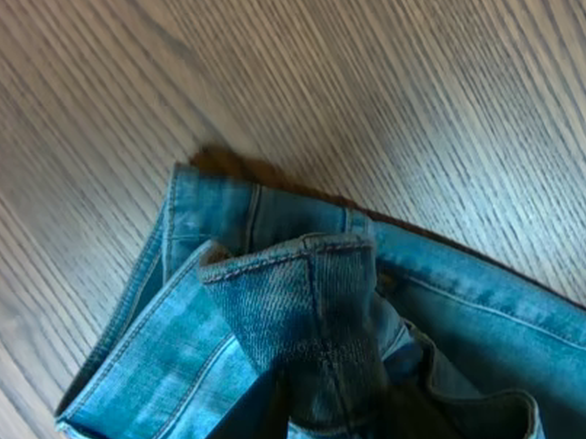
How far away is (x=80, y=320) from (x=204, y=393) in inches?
3.07

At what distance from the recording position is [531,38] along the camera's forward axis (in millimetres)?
198

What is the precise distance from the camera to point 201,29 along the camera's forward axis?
219 millimetres

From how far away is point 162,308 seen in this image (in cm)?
23.2

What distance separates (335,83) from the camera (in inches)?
8.45

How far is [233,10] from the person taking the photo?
0.704 ft

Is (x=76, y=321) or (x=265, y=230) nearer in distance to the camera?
(x=265, y=230)

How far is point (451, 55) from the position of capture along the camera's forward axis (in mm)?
205

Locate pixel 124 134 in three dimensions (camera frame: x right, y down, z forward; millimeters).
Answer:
(-79, -40, 234)

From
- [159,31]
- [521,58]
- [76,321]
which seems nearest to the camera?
[521,58]

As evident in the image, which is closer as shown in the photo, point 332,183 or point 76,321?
point 332,183

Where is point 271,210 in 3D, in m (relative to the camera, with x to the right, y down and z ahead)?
(-0.010, -0.004, 0.225)

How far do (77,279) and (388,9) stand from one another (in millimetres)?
202

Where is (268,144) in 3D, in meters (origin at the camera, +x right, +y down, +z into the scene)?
(-0.011, -0.035, 0.225)

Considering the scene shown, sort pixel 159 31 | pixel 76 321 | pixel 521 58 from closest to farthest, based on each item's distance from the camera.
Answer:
pixel 521 58 < pixel 159 31 < pixel 76 321

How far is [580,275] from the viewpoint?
0.216 m

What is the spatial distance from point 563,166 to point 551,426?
0.136 m

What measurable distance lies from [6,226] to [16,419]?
11.3cm

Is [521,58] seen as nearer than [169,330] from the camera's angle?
Yes

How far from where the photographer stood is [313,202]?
224 millimetres

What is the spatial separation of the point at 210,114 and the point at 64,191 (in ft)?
0.276

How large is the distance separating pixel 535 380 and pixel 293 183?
0.519ft

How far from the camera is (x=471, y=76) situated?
0.673 ft
